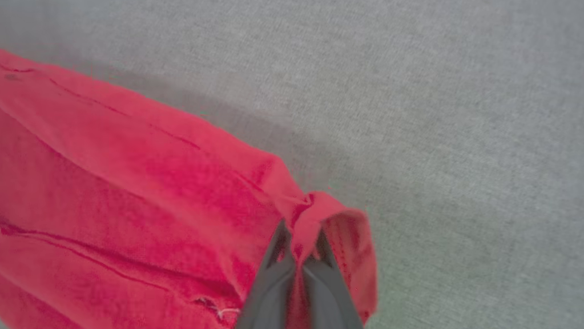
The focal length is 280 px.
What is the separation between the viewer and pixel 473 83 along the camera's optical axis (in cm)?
18.8

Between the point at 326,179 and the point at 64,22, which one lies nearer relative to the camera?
the point at 326,179

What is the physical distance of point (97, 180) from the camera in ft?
0.626

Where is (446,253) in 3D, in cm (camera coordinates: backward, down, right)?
(-16.2, 5.2, 9.0)

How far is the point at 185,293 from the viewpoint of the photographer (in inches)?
6.44

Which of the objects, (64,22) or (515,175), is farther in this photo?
(64,22)

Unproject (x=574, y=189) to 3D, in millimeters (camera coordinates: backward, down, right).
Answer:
(-165, 15, 172)

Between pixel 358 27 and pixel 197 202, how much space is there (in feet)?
0.546

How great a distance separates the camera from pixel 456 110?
183 millimetres

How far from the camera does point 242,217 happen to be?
0.533 ft

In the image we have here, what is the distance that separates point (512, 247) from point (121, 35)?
313mm

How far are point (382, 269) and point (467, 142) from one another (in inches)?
3.81

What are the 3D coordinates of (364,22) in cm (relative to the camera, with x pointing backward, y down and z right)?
(-20.8, -10.3, 5.3)

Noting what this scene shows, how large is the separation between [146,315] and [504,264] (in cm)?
21.2

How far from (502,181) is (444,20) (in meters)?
0.121

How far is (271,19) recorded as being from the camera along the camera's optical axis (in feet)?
0.706

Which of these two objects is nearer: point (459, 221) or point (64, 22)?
point (459, 221)

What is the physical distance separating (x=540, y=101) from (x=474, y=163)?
0.065 m

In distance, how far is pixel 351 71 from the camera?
0.196 meters

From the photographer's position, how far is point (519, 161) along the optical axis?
0.562 ft

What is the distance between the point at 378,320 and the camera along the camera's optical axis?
15.8 centimetres
